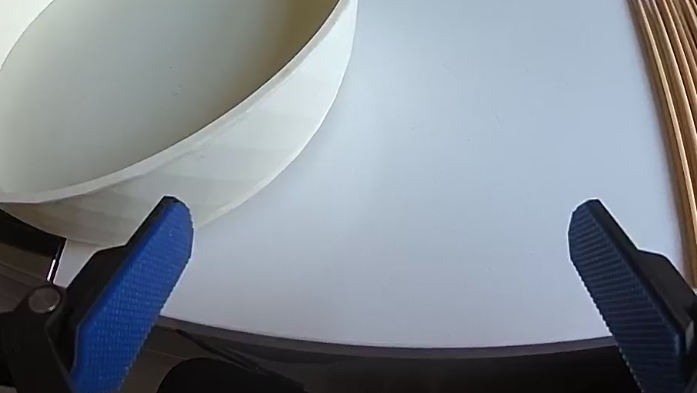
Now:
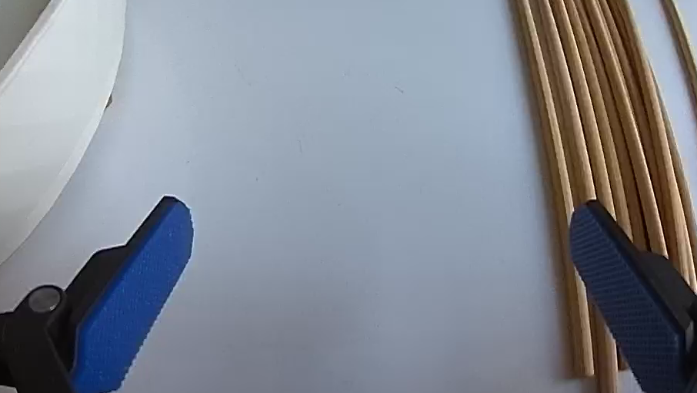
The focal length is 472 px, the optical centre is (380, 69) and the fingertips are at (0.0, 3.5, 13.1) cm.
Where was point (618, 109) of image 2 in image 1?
out of view
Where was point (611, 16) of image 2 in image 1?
out of view
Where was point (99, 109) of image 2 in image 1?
[326, 110]
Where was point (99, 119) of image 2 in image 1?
[324, 118]
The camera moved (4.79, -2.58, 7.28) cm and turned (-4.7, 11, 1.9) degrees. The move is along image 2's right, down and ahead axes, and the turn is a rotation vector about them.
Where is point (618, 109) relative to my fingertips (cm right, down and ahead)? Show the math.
In image 1: out of view, so can't triangulate
Depth by eye: about 20.9 cm
Right of the camera: about 11.6 cm
Down from the camera: about 1.9 cm
From the fingertips = (right, down, depth) - fingertips = (11.6, 1.9, 20.9) - (0.0, 3.5, 13.1) = (11.6, -1.6, 7.8) cm
Between the fingers? no
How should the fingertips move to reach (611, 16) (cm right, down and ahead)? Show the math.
In image 1: out of view, so can't triangulate
Depth by eye: about 25.3 cm
Right of the camera: about 13.6 cm
Down from the camera: about -3.1 cm
From the fingertips = (right, down, depth) - fingertips = (13.6, -3.1, 25.3) - (0.0, 3.5, 13.1) = (13.6, -6.6, 12.2) cm
Between the fingers? no
